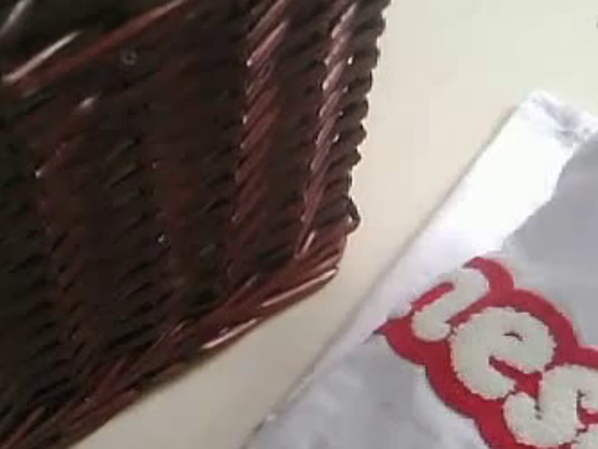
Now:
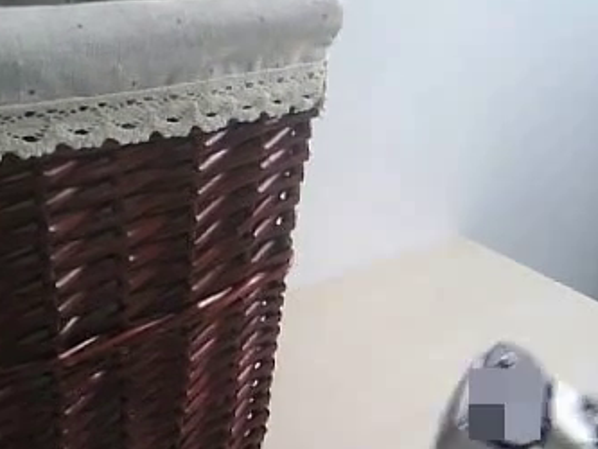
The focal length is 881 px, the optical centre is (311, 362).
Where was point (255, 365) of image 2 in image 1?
[348, 61]
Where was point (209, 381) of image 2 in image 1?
[277, 97]
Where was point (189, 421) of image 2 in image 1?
[247, 160]
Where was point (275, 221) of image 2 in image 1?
out of view
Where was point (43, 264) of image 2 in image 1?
out of view
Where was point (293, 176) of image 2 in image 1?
out of view
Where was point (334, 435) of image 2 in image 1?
[444, 145]
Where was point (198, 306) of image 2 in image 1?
out of view
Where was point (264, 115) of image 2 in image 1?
out of view
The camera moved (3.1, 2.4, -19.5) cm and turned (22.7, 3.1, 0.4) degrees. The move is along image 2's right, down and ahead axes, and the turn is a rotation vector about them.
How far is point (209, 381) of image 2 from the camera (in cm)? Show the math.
Match in image 1: (277, 97)
Lens distortion: small
Without the rotation = (277, 97) rotated by (-22.7, -3.1, -0.4) degrees = (230, 454)
Parallax in y = 454 - 381 = 73 px
Pixels from centre = 454 - 362 = 92 px
Depth = (focal length · move down - pixels from centre · move ahead) / parallax = (881 · 2.4 - 92 · (-19.5)) / 73 = (2114.4 - (-1794)) / 73 = 3908.4 / 73 = 53.5 cm
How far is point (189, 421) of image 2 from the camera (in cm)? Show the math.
Match in image 1: (247, 160)
Lens distortion: small
Without the rotation = (247, 160) rotated by (-22.7, -3.1, -0.4) degrees = (199, 515)
Parallax in y = 515 - 421 = 94 px
Pixels from centre = 515 - 362 = 153 px
Depth = (focal length · move down - pixels from centre · move ahead) / parallax = (881 · 2.4 - 153 · (-19.5)) / 94 = (2114.4 - (-2983.5)) / 94 = 5097.9 / 94 = 54.2 cm
